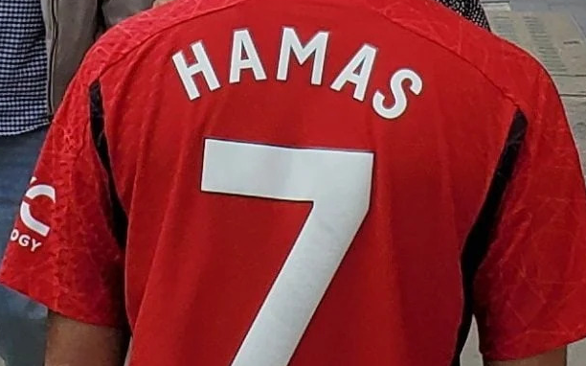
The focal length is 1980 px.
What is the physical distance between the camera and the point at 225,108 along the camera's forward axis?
6.56 feet

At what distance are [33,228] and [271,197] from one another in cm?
30

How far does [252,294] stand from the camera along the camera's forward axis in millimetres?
2014

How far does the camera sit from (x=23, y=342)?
4.44m

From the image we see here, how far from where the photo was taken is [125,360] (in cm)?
218

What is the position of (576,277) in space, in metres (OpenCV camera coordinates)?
(0.29, 0.10, 2.08)

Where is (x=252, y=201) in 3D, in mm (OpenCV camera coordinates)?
(-41, 19, 2003)

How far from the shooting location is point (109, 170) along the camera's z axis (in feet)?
6.81

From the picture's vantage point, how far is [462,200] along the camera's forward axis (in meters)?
2.02

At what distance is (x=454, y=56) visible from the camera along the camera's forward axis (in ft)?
6.64

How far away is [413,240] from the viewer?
2007mm

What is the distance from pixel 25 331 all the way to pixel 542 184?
99.9 inches

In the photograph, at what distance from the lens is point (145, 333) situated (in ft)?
6.79

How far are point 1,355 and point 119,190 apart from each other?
253cm

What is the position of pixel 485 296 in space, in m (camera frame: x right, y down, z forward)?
(0.20, 0.12, 2.10)

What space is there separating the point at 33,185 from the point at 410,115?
444 millimetres

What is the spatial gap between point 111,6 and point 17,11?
0.80 ft

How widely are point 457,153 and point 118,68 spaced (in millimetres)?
362
